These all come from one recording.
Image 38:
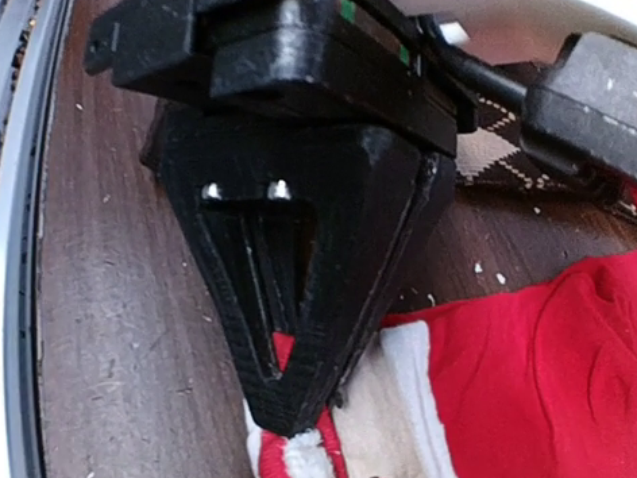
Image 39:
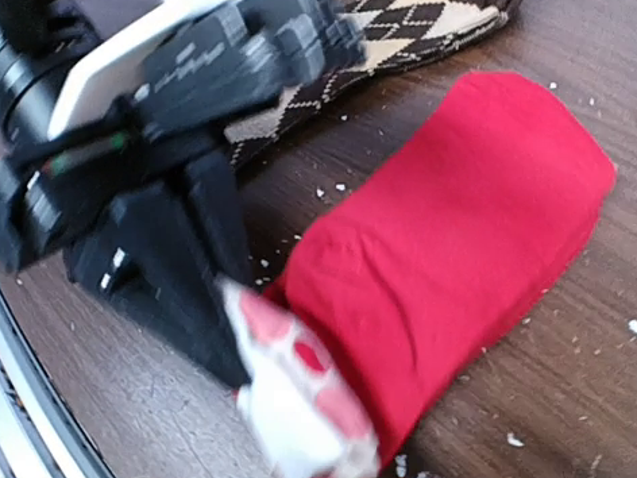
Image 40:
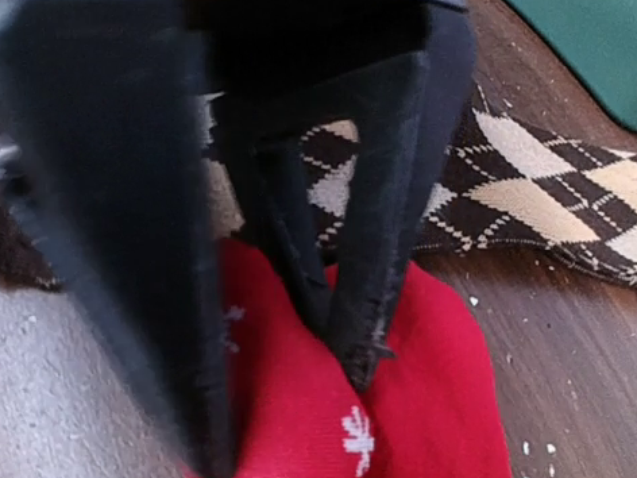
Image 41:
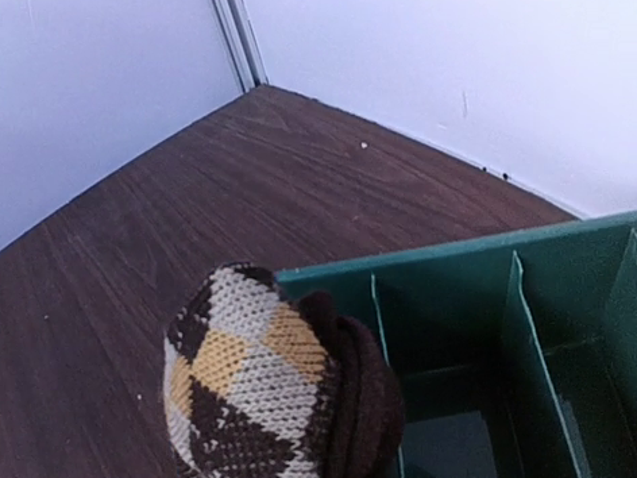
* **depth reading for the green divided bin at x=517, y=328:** 181 mm
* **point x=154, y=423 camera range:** 237 mm
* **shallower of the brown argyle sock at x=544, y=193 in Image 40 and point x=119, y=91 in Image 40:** point x=119, y=91 in Image 40
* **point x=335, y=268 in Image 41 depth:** 183 mm
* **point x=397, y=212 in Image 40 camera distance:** 79 mm
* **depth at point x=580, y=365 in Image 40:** 139 mm
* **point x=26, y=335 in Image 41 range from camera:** 307 mm
